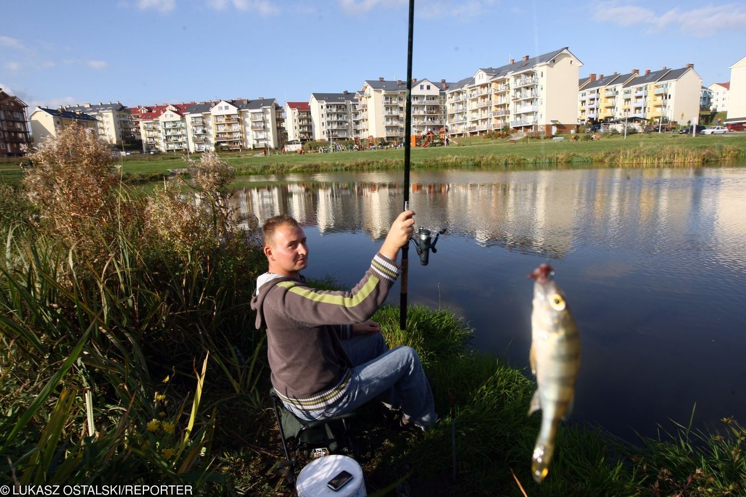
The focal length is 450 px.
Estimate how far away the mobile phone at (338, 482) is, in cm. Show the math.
Edges: (330, 489), (350, 473)
Real size parallel to the image plane ~ 12.9 cm
Size in the image = sqrt((350 - 330)**2 + (489 - 473)**2) = 26 px
Distance from the camera = focal length * real size / size in the image = 450 * 12.9 / 26 = 223.3 cm
